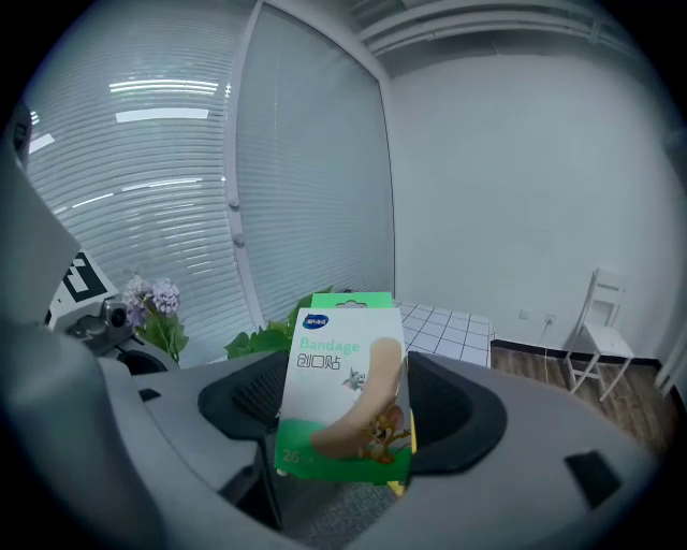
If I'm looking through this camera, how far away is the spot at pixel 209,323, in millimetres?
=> The depth is 392 mm.
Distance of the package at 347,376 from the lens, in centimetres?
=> 7.9 cm, roughly.
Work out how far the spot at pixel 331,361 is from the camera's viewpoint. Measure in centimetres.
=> The depth is 8.4 cm.
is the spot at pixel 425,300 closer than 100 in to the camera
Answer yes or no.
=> Yes
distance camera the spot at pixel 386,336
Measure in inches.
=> Depth: 3.6 in.
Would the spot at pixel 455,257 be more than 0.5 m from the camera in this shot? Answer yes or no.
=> Yes
